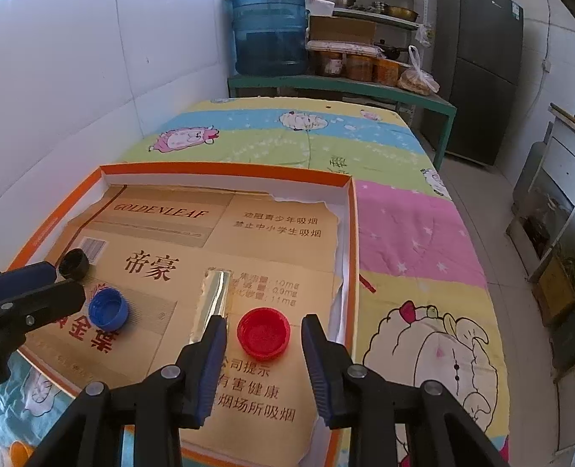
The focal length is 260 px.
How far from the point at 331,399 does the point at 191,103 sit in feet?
2.316

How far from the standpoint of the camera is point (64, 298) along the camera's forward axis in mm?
96

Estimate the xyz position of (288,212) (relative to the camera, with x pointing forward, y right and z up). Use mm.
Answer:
(236, 1, 19)

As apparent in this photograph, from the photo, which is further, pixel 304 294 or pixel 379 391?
pixel 304 294

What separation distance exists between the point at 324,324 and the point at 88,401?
13.7 centimetres

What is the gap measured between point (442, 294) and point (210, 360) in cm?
18.0

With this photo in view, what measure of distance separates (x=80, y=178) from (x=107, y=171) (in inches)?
3.34

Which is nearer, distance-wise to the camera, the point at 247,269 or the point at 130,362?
the point at 130,362

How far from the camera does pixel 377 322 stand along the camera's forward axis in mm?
162

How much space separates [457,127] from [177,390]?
208.2 cm

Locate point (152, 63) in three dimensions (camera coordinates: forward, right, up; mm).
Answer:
(397, -265, 360)

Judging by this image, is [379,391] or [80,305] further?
[80,305]

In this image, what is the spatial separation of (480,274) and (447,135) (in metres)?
0.820

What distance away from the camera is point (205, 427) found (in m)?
0.106

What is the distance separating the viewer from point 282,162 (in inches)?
12.36

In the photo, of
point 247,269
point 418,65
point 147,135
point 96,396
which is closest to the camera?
point 96,396

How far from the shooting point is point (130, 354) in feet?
0.435

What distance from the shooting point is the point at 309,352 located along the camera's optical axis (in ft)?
0.318

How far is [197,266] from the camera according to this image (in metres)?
0.184

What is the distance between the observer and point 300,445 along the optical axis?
10.2cm

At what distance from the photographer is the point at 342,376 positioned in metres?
0.075

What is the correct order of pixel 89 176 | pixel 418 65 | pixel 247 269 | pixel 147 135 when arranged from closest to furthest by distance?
pixel 247 269 → pixel 89 176 → pixel 147 135 → pixel 418 65

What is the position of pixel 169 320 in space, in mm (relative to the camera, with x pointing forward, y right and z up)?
(152, -78, -57)
